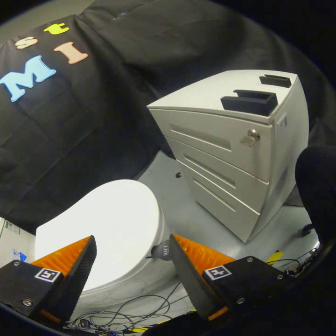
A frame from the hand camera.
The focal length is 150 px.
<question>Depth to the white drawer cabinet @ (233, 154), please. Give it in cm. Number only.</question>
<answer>26.2</answer>
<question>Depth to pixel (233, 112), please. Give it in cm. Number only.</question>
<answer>19.2</answer>
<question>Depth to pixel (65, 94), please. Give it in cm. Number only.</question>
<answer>72.6</answer>
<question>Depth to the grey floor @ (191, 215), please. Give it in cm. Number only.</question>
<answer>69.7</answer>
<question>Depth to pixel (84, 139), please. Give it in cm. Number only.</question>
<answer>88.9</answer>
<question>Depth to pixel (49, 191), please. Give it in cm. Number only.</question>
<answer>79.8</answer>
